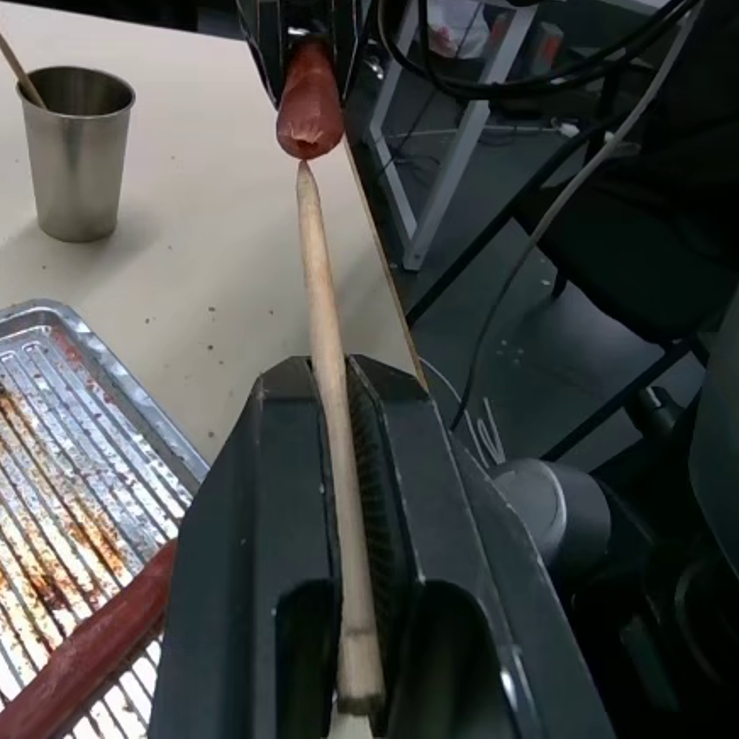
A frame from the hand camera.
The span of the cup at 75,151 along its longest direction is 10.2 centimetres.
The cup at 75,151 is approximately 5.1 centimetres in width.
The cup at 75,151 has a depth from the camera of 36.3 centimetres.
